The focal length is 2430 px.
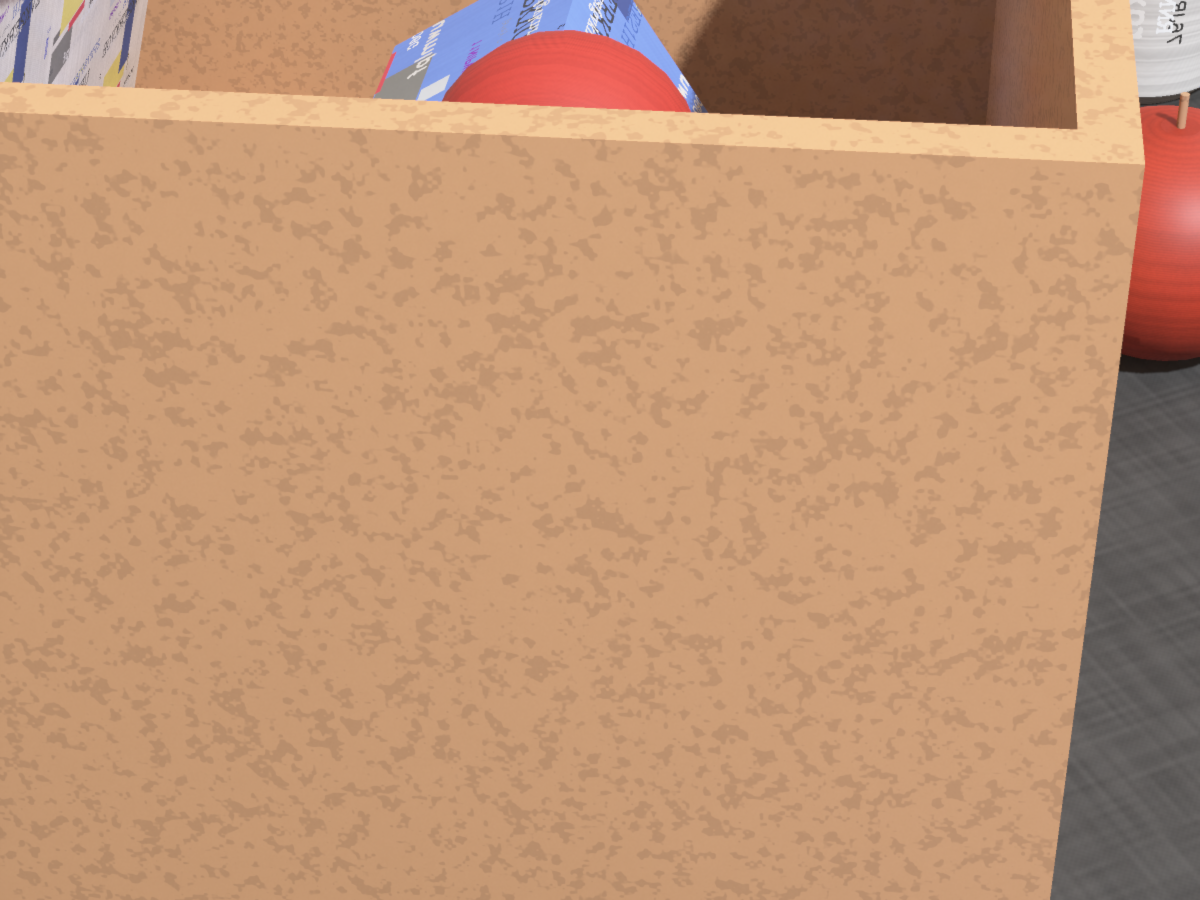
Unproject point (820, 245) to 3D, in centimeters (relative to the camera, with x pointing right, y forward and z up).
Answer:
(3.5, 38.2, 3.2)

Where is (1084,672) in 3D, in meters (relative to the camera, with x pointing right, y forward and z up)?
(0.120, 0.601, -0.055)

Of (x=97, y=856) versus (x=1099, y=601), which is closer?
(x=97, y=856)

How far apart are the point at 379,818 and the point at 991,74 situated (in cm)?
39.9

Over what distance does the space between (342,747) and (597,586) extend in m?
0.067

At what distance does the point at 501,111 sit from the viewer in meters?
0.384

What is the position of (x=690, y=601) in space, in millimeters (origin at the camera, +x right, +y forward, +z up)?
(16, 430, -27)

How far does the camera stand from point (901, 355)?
393 millimetres

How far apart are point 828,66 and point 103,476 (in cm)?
42.3

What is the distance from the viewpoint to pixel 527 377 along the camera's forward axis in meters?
0.405

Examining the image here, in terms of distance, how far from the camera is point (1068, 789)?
1.865 ft

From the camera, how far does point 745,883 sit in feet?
1.546

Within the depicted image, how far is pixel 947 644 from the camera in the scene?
0.428 m

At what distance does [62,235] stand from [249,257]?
0.031 meters

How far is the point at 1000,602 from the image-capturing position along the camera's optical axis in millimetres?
421

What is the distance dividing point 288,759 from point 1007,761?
0.137 metres

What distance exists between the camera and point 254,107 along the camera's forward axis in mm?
387

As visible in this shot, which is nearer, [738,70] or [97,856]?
[97,856]

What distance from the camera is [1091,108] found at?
38.0 centimetres

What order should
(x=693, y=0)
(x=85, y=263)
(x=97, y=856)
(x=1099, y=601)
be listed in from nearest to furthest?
1. (x=85, y=263)
2. (x=97, y=856)
3. (x=1099, y=601)
4. (x=693, y=0)

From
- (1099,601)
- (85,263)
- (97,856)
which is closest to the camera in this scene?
(85,263)

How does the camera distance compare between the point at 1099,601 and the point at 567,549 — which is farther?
the point at 1099,601

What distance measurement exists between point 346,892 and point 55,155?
171mm
